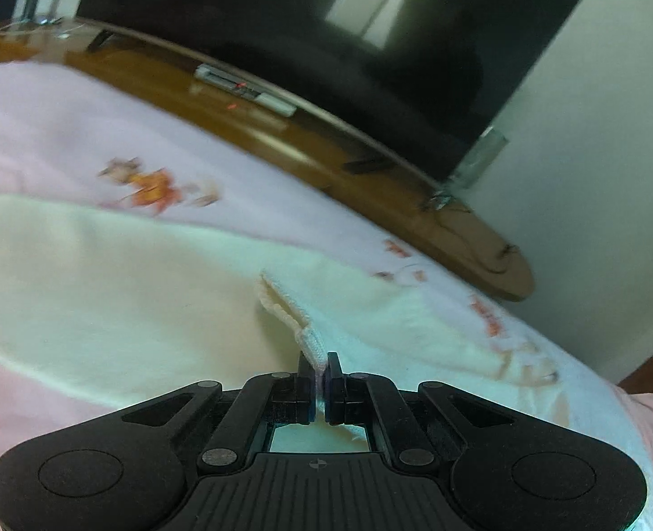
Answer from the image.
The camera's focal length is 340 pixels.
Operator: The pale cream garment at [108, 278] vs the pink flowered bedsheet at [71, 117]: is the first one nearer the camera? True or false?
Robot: True.
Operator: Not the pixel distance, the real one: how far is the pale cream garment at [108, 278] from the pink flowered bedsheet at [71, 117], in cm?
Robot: 21.2 cm.
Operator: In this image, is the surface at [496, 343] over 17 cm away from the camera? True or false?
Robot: True.
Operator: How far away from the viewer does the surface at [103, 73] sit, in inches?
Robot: 20.7 in.
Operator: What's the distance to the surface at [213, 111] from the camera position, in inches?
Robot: 24.2 in.
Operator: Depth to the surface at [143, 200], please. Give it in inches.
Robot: 8.5 in.
